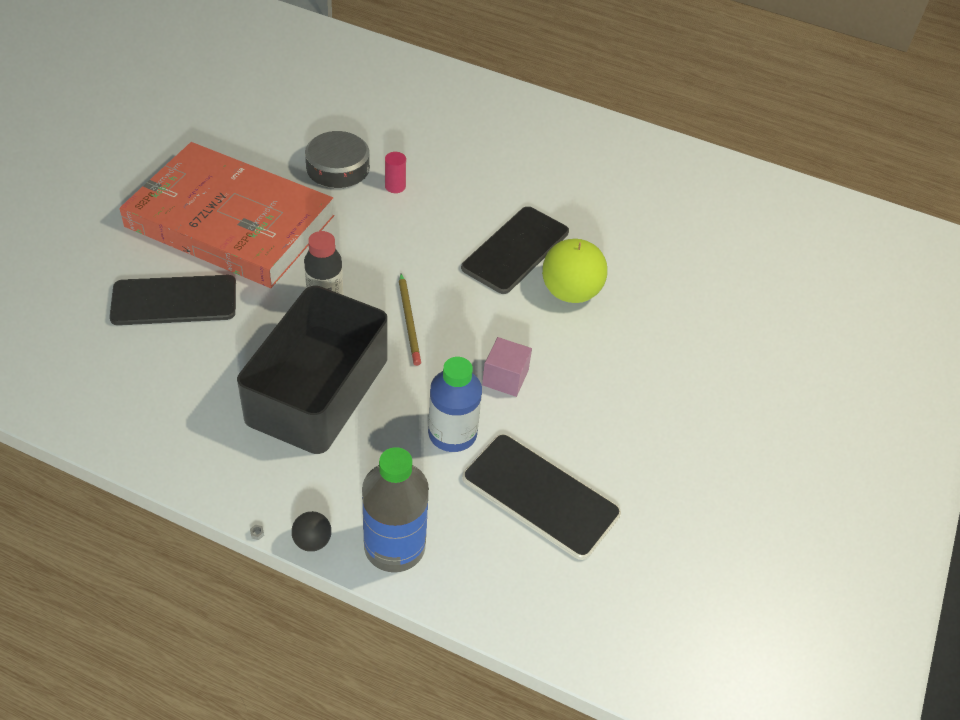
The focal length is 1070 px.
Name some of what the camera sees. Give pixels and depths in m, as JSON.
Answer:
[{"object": "cylinder", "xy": [395, 172], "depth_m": 1.394}, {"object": "book", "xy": [228, 213], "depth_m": 1.330}]

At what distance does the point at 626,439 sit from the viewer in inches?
46.77

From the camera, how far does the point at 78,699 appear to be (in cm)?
160.4

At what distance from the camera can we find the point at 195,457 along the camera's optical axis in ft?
3.723

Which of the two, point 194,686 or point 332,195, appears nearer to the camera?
point 332,195

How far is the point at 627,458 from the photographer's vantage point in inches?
46.12

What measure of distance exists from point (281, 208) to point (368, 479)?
1.578 ft

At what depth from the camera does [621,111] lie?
2.614 metres

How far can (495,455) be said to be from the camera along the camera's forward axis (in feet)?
3.781

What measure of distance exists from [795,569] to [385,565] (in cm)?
41.9

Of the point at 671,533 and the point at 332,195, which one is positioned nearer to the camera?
the point at 671,533

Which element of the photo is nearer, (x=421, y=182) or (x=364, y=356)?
(x=364, y=356)

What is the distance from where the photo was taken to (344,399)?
1.143m

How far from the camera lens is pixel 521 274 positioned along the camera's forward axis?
132.9 cm

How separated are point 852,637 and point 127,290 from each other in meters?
0.889

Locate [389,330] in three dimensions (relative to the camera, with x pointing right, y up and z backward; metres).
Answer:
(-0.107, 0.035, -1.267)

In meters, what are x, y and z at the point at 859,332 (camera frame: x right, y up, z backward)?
(0.467, 0.034, -1.316)

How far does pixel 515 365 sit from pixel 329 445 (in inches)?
8.77
